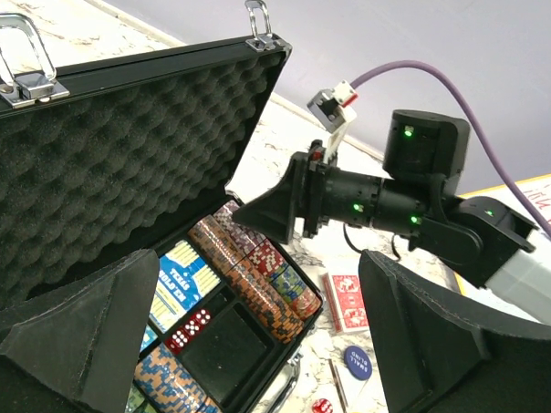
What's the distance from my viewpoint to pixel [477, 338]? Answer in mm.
Roughly 63 millimeters.
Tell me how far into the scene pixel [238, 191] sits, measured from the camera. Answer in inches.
21.5 inches, roughly.
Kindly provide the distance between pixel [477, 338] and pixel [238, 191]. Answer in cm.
Roughly 49.4 centimeters in a straight line.
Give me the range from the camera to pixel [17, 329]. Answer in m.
Its depth is about 0.068 meters.
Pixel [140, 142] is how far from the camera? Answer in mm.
Depth: 280 millimeters.
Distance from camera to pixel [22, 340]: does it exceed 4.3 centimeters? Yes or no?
Yes.
